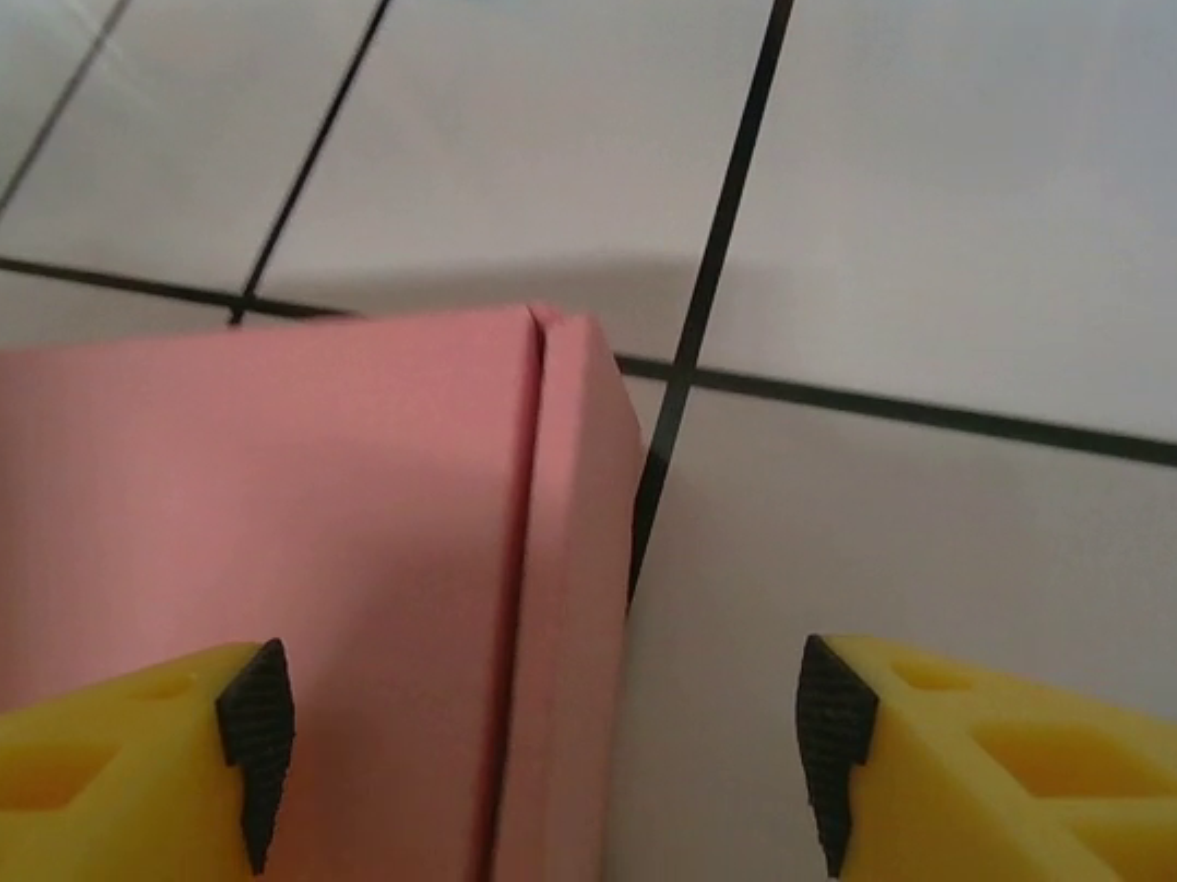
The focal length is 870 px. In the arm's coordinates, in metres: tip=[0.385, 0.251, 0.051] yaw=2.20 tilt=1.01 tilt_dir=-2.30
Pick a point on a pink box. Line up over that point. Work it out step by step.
Pink box: at (396, 498)
Spot straight below the gripper: (551, 689)
Error right in the image: about -0.017 m
Error up in the image: about 0.022 m
Image right, in the arm's axes = (cos(yaw), sin(yaw)) = (cos(2.20), sin(2.20)) = (-0.589, 0.808)
Image up, in the arm's axes = (-sin(yaw), cos(yaw)) = (-0.808, -0.589)
Move = error right * image right + error up * image up = -0.017 * (-0.589, 0.808) + 0.022 * (-0.808, -0.589) = (-0.008, -0.027) m
New position = tip + move = (0.385, 0.251) + (-0.008, -0.027) = (0.377, 0.224) m
Length of the move = sqrt((-0.008)^2 + (-0.027)^2) = 0.028 m
Lined up already (within 0.02 m)? 0.028 >= 0.02, so no
